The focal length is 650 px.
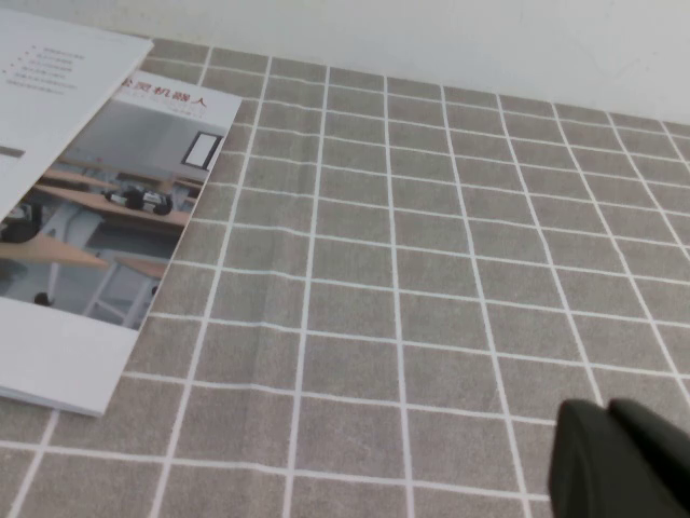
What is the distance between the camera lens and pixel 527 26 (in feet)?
1.766

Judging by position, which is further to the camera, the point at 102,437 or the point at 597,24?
the point at 597,24

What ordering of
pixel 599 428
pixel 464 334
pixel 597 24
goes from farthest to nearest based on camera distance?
pixel 597 24, pixel 464 334, pixel 599 428

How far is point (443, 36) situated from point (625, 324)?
0.291 meters

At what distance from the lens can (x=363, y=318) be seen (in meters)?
0.343

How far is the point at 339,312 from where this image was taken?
34.3cm

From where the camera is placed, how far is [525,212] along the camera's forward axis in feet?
1.467

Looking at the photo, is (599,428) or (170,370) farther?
(170,370)

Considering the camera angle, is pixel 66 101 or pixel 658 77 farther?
pixel 658 77

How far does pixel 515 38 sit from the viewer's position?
0.545m

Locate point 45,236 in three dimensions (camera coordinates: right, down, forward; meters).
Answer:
(-0.150, -0.018, 0.333)

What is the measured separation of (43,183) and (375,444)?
23.0 cm

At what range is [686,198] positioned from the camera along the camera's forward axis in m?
0.500

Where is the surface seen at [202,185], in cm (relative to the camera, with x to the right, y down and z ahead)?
(-8.5, -5.4, 39.8)

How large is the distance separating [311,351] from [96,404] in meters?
0.100

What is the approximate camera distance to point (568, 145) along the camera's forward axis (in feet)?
1.740

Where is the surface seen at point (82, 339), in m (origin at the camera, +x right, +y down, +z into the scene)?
(-0.116, 0.030, 0.295)

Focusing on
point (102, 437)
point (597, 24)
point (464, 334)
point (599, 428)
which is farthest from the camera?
point (597, 24)

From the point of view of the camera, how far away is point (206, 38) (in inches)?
21.68

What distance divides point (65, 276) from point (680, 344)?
1.091 ft

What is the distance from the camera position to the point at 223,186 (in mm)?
408

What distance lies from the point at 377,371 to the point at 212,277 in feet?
0.331

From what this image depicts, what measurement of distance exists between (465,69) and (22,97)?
0.346 m
